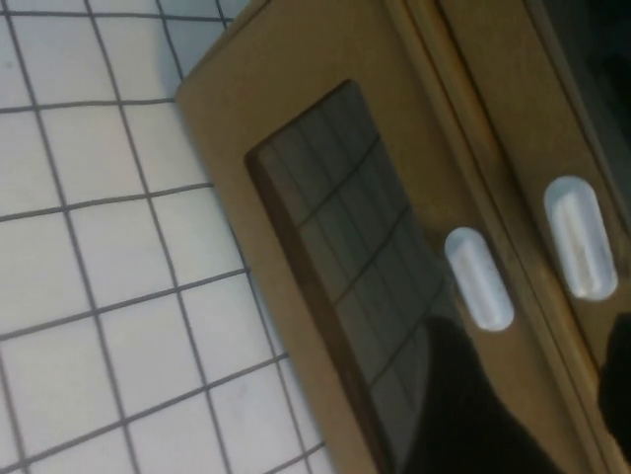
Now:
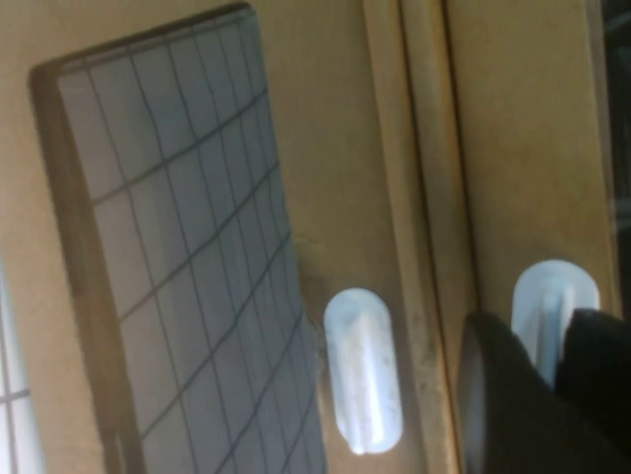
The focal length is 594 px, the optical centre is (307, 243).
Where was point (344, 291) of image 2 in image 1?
[452, 232]
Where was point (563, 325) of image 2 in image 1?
[575, 214]
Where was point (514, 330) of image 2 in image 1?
[550, 226]
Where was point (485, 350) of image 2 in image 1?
on the gripper
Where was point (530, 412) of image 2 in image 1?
on the gripper
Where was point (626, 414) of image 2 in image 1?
on the gripper
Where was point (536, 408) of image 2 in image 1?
on the gripper
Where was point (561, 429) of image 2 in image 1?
on the gripper
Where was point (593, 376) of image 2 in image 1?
on the gripper
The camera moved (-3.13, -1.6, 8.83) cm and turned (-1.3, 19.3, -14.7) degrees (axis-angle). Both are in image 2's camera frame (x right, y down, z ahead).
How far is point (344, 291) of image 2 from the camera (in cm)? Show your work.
Same point in image 1: (452, 232)
Lens distortion: small
Corrected for the turn = (452, 232) rotated by (1.3, -19.3, 14.7) degrees = (251, 230)
Shift in x = 251 - 344 = -93 px
Pixels from centre = 251 - 307 = -56 px
Depth = (focal length · move right - pixels from centre · move ahead) / shift = (594 · (-3.13) - (-56) · 8.83) / (-93) = (-1859.22 - (-494.48)) / (-93) = -1364.74 / (-93) = 14.7 cm
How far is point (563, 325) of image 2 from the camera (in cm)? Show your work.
Same point in image 1: (575, 214)
Lens distortion: small
Corrected for the turn = (575, 214) rotated by (1.3, -19.3, 14.7) degrees = (361, 242)
Shift in x = 361 - 563 = -202 px
Pixels from centre = 361 - 307 = 54 px
Depth = (focal length · move right - pixels from centre · move ahead) / shift = (594 · (-3.13) - 54 · 8.83) / (-202) = (-1859.22 - 476.82) / (-202) = -2336.04 / (-202) = 11.6 cm
